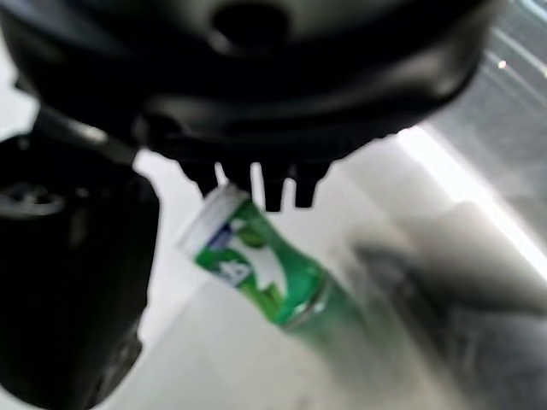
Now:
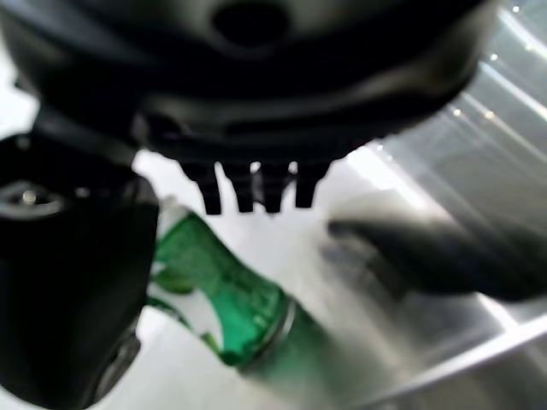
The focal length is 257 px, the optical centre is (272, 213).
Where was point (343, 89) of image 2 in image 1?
on the gripper
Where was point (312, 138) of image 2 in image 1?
on the gripper
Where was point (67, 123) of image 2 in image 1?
on the gripper
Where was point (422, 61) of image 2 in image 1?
on the gripper
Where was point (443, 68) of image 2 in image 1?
on the gripper
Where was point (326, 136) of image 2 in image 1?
on the gripper
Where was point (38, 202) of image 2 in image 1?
on the gripper
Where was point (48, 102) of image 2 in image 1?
on the gripper
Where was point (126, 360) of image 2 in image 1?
on the gripper
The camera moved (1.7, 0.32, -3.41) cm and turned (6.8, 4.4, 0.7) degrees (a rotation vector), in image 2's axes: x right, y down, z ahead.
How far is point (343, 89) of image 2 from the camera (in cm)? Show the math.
Same point in image 1: it moves with the camera, so can't triangulate
Depth by eye ≈ 4.9 cm
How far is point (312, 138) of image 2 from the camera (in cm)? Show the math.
Same point in image 1: it moves with the camera, so can't triangulate
Depth by eye ≈ 6.2 cm
